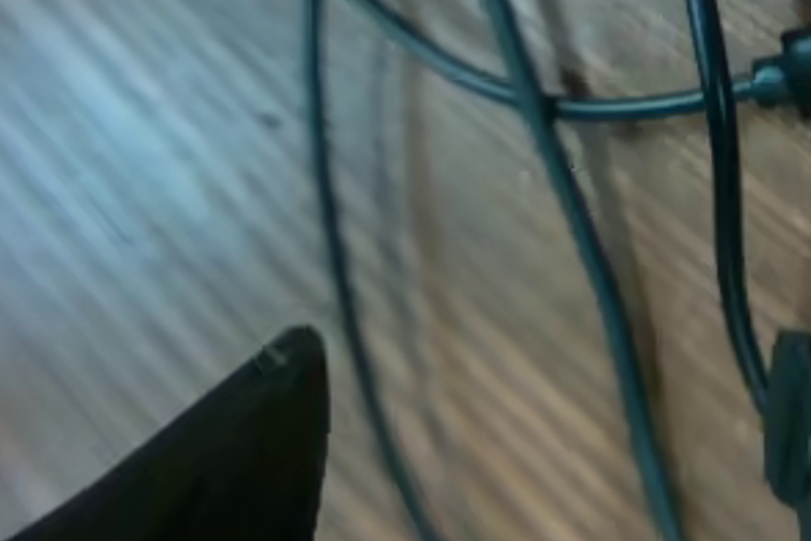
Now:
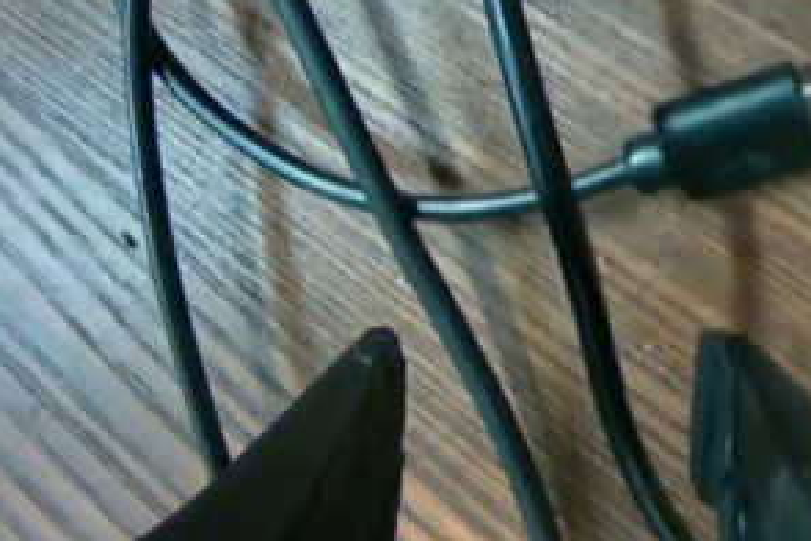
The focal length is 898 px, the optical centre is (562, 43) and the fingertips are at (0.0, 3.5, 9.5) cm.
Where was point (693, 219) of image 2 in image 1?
[798, 138]
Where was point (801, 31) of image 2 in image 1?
out of view
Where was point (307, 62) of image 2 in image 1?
out of view
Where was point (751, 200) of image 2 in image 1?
out of view
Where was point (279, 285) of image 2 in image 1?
[410, 170]
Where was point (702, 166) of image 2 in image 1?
out of view
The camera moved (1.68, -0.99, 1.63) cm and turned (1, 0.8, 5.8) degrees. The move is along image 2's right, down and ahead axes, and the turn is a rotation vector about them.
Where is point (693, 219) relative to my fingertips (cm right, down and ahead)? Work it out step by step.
Same point in image 1: (798, 138)
Lens distortion: small
With the camera's turn undone = (798, 138) rotated by (-1, -0.8, -5.8) degrees = (794, 130)
Disparity in x = 794 - 693 = 101 px
Pixels from centre = 794 - 562 = 232 px
Depth = (focal length * move right - pixels from centre * move ahead) / disparity = (898 * 1.68 - 232 * 1.63) / 101 = (1508.64 - 378.16) / 101 = 1130.48 / 101 = 11.2 cm
Right of the camera = (x - centre x) * depth / focal length = (693 - 562) * 11.2 / 898 = 1.6 cm
Down from the camera = (y - centre y) * depth / focal length = (219 - 43) * 11.2 / 898 = 2.2 cm
From the fingertips = (right, down, depth) - fingertips = (1.6, 2.2, 11.2) - (0.0, 3.5, 9.5) = (1.6, -1.3, 1.7) cm
Would closing now pinch that exact spot? no
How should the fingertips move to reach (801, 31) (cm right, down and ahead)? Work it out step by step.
Same point in image 1: out of view, so can't triangulate
Depth by eye: about 11.0 cm
Right of the camera = (x - centre x) * depth / focal length = (801 - 562) * 11.0 / 898 = 2.9 cm
Down from the camera = (y - centre y) * depth / focal length = (31 - 43) * 11.0 / 898 = -0.1 cm
From the fingertips = (right, down, depth) - fingertips = (2.9, -0.1, 11.0) - (0.0, 3.5, 9.5) = (2.9, -3.6, 1.5) cm
Would closing now pinch that exact spot? no
